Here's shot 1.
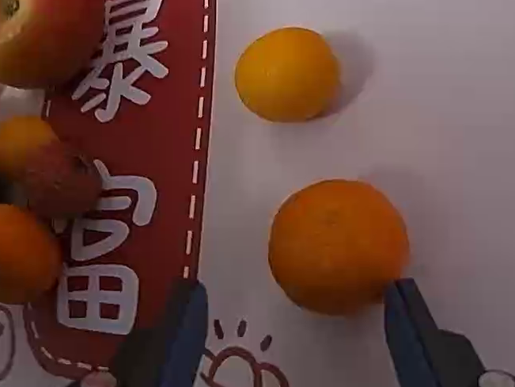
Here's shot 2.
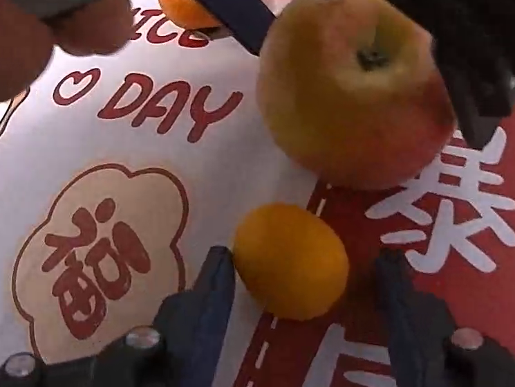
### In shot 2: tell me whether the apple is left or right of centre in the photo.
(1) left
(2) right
2

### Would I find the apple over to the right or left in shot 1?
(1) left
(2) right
1

